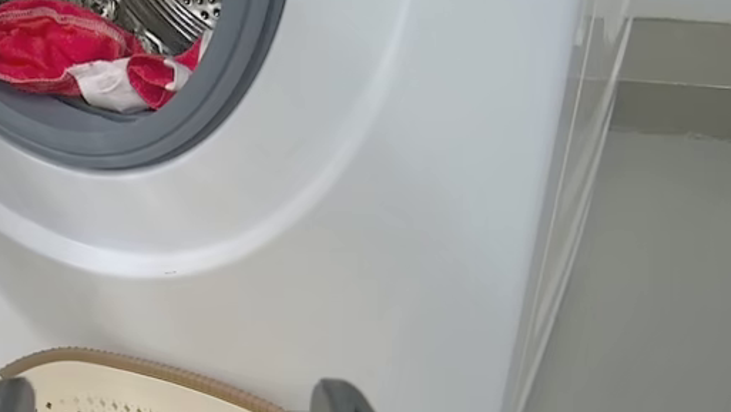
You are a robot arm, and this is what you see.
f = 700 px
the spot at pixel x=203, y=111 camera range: 15.9 inches
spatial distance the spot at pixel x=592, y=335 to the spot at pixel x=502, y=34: 19.5 inches
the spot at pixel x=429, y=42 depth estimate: 13.0 inches
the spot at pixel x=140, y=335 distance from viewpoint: 20.1 inches
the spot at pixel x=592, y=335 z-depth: 29.5 inches
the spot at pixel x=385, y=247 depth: 15.5 inches
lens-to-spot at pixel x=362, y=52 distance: 14.0 inches
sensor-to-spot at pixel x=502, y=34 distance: 12.6 inches
